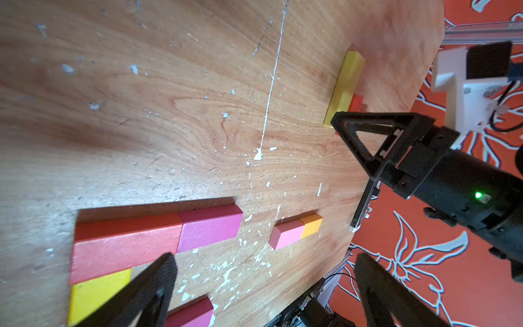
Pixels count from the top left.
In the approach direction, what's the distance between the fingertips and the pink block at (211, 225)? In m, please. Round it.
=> 0.06 m
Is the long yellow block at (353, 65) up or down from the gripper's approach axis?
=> Up
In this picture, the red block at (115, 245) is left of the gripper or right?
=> Left
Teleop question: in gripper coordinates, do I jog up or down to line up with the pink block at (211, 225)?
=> Down
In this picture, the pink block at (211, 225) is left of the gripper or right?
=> Left
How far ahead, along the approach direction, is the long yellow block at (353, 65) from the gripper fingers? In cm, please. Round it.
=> 19 cm
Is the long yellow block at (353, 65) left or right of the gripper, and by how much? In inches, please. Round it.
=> Right by 4 in
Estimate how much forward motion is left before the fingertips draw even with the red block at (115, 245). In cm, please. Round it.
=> 2 cm
